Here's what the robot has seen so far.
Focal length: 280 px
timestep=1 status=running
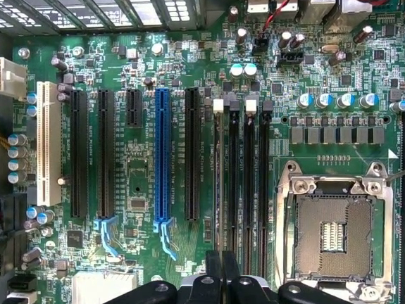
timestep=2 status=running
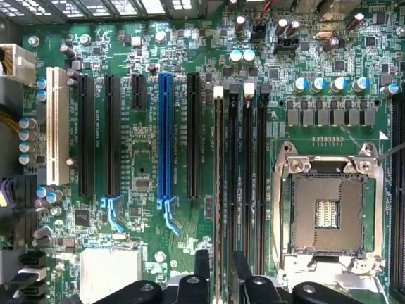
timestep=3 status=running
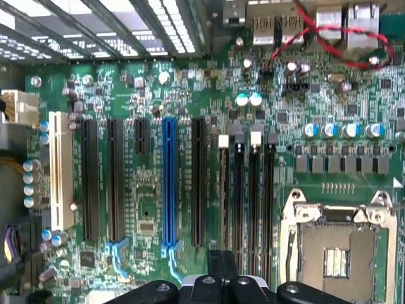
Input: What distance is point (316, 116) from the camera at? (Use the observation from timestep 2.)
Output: 19.7cm
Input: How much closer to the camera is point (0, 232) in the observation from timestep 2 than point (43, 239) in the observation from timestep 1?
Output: 4.5cm
